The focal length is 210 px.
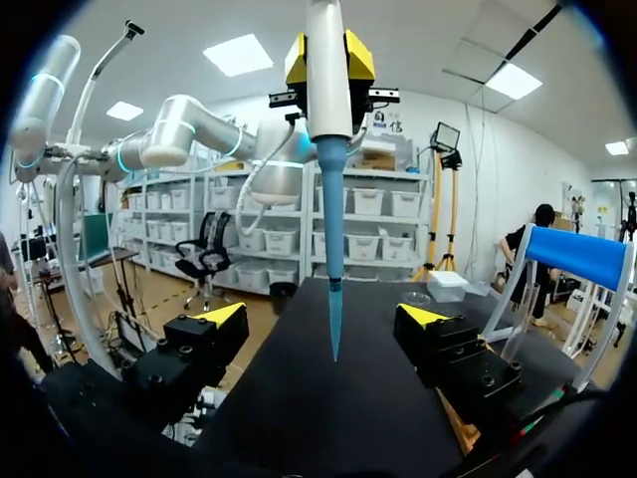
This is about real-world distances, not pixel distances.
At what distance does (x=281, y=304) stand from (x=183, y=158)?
161.8 centimetres

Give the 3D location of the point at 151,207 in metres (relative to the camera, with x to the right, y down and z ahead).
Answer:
(-2.456, -0.360, 2.263)

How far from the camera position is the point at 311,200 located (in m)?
1.92

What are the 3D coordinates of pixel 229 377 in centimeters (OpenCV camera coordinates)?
(-57.3, 89.1, 96.7)

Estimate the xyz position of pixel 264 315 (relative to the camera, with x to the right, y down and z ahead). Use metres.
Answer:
(-0.552, 0.776, 1.820)

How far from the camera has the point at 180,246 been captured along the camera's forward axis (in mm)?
2202

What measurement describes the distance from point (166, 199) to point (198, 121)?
2536mm

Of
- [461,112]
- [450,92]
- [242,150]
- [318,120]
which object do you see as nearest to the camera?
[318,120]

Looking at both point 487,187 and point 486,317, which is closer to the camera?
point 486,317

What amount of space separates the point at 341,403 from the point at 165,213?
347.7 cm

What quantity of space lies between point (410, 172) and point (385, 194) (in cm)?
33.6

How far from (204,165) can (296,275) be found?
67.89 inches

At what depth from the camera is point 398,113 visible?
2164 millimetres

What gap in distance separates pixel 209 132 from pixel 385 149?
173.9 centimetres

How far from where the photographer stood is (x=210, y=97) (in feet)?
7.57

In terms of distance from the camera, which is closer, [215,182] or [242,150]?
[242,150]

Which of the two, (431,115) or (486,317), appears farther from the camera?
(431,115)

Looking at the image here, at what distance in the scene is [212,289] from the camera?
220.4 cm

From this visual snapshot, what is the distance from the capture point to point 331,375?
0.943 ft

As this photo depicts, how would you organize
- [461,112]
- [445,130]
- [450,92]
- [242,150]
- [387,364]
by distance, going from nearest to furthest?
[387,364]
[242,150]
[445,130]
[450,92]
[461,112]

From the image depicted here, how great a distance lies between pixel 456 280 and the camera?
0.56 meters

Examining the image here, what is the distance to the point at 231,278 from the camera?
84.31 inches

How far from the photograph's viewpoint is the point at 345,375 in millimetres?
287
